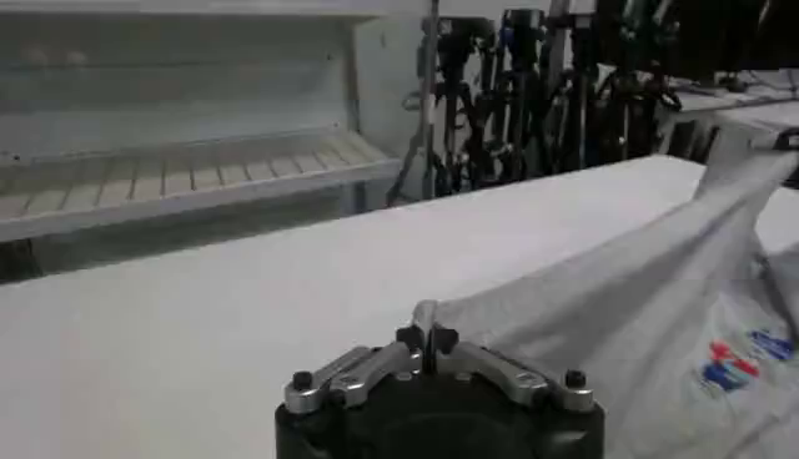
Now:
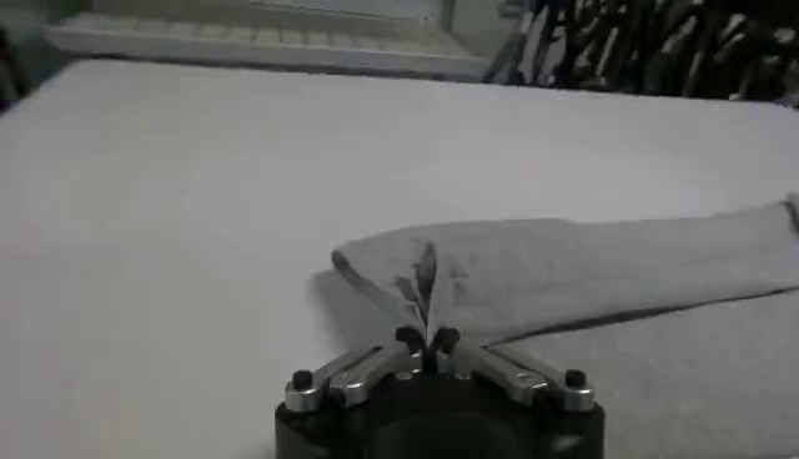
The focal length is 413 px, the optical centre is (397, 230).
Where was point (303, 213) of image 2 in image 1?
out of view
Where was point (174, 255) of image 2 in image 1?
out of view
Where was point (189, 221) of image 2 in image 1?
out of view
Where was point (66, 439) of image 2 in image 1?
out of view
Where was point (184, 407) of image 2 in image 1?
out of view
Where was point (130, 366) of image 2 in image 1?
out of view
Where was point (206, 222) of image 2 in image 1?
out of view
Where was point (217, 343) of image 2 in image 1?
out of view
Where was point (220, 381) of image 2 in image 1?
out of view
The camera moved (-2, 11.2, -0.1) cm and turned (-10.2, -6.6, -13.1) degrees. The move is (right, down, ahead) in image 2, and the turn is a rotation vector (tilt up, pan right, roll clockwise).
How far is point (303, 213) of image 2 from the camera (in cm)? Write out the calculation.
Same point in image 1: out of view, so can't triangulate
Depth by eye ~ 29.0 cm
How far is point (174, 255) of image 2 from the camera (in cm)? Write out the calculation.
Same point in image 1: out of view, so can't triangulate
Depth by eye ~ 24.9 cm
